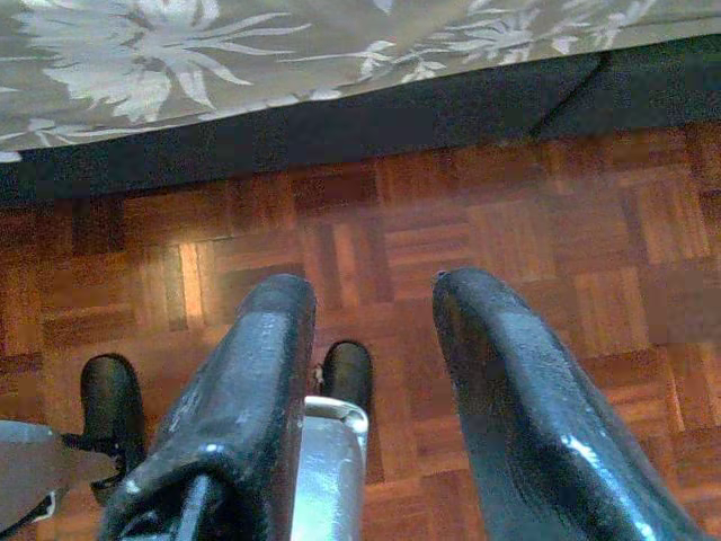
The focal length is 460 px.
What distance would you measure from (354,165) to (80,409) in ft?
1.791

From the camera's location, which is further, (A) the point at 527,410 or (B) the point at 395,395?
(B) the point at 395,395

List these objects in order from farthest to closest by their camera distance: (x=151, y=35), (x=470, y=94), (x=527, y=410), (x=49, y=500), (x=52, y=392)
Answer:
(x=52, y=392)
(x=470, y=94)
(x=49, y=500)
(x=151, y=35)
(x=527, y=410)

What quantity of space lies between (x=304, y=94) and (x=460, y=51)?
160 millimetres

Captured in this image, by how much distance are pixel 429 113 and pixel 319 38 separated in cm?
21.3

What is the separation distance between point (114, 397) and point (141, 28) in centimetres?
50.2

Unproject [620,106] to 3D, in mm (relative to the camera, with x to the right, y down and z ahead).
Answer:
(353, -217, 618)

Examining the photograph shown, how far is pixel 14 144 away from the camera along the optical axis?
445mm

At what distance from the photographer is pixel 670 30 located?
0.465m

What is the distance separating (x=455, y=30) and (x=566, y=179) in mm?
414

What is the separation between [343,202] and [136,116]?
1.096 feet

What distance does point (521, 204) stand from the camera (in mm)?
728

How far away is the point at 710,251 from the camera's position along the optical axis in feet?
2.431

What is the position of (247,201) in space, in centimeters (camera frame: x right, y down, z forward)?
(-17.9, -9.8, 69.8)

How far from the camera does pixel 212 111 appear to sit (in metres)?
0.457

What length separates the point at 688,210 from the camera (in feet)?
2.447

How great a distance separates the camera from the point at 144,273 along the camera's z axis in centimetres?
67.8

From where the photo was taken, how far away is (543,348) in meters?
0.065

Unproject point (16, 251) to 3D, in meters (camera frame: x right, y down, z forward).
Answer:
(-0.518, -0.019, 0.669)

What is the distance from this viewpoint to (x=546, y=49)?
1.505ft

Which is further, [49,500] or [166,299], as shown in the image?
[166,299]

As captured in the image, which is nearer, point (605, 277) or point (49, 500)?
point (49, 500)

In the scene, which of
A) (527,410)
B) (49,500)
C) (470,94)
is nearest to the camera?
(527,410)
